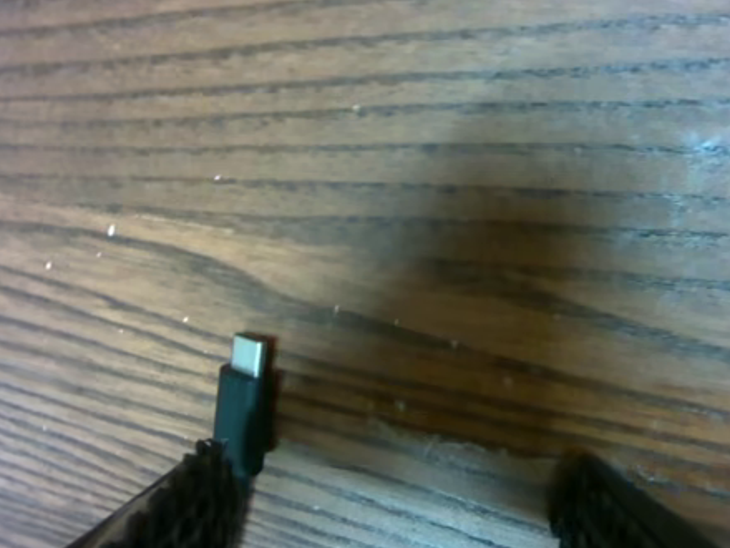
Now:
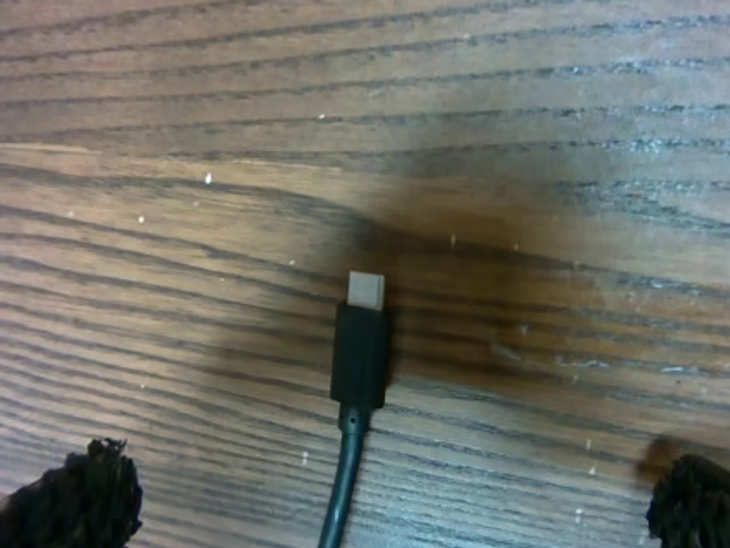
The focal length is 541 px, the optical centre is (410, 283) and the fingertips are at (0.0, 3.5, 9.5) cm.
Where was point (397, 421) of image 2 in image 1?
[279, 485]
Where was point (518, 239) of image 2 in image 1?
[398, 314]
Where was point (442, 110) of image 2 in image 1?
[329, 179]
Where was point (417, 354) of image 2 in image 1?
[299, 421]
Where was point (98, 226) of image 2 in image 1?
[9, 269]
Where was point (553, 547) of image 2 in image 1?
out of view
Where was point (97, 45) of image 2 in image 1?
[13, 94]
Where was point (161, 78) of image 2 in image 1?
[71, 130]
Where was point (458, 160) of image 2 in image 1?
[343, 230]
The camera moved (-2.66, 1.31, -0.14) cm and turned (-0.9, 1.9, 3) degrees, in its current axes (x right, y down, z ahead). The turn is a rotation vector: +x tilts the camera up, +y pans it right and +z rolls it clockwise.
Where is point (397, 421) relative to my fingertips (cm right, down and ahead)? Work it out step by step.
Same point in image 1: (279, 485)
Lens distortion: small
Corrected for the turn = (279, 485) rotated by (0.9, -1.9, -3) degrees = (271, 484)
Shift in x = 271 - 397 = -126 px
Pixels from centre = 271 - 410 = -139 px
Depth = (focal length * move right - pixels from centre * move ahead) / shift = (541 * (-2.66) - (-139) * (-0.14)) / (-126) = (-1439.06 - 19.46) / (-126) = -1458.52 / (-126) = 11.6 cm
Right of the camera = (x - centre x) * depth / focal length = (397 - 410) * 11.6 / 541 = -0.3 cm
Down from the camera = (y - centre y) * depth / focal length = (421 - 283) * 11.6 / 541 = 3.0 cm
From the fingertips = (right, down, depth) - fingertips = (-0.3, 3.0, 11.6) - (0.0, 3.5, 9.5) = (-0.3, -0.5, 2.1) cm
If I closed now, would that point be between the fingertips? no
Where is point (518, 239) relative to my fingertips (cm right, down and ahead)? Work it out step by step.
Same point in image 1: (398, 314)
Lens distortion: small
Corrected for the turn = (398, 314) rotated by (0.9, -1.9, -3) degrees = (381, 307)
Shift in x = 381 - 518 = -137 px
Pixels from centre = 381 - 410 = -29 px
Depth = (focal length * move right - pixels from centre * move ahead) / shift = (541 * (-2.66) - (-29) * (-0.14)) / (-137) = (-1439.06 - 4.06) / (-137) = -1443.12 / (-137) = 10.5 cm
Right of the camera = (x - centre x) * depth / focal length = (518 - 410) * 10.5 / 541 = 2.1 cm
Down from the camera = (y - centre y) * depth / focal length = (239 - 283) * 10.5 / 541 = -0.9 cm
From the fingertips = (right, down, depth) - fingertips = (2.1, -0.9, 10.5) - (0.0, 3.5, 9.5) = (2.1, -4.4, 1.0) cm
If I closed now, would that point be between the fingertips? no
